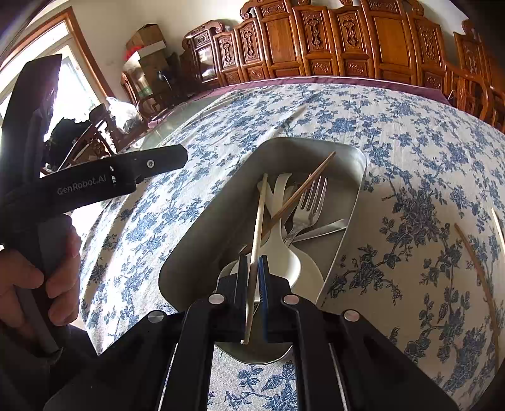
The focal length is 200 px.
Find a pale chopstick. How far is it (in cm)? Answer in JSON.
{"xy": [251, 266], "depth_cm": 12.0}
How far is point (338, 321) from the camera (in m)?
0.067
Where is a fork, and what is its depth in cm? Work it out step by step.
Pixel: (307, 213)
Endpoints: (296, 208), (319, 217)
Apparent span = sqrt((319 - 296)**2 + (217 - 208)**2) = 25 px
True span ~ 2.6 cm
Distance = focal length * true span / apparent span = 200 * 2.6 / 25 = 20.8 cm
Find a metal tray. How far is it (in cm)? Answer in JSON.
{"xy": [214, 240], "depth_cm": 19.2}
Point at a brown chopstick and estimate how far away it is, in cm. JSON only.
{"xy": [297, 196], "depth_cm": 17.6}
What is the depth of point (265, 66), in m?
1.054
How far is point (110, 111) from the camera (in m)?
1.332
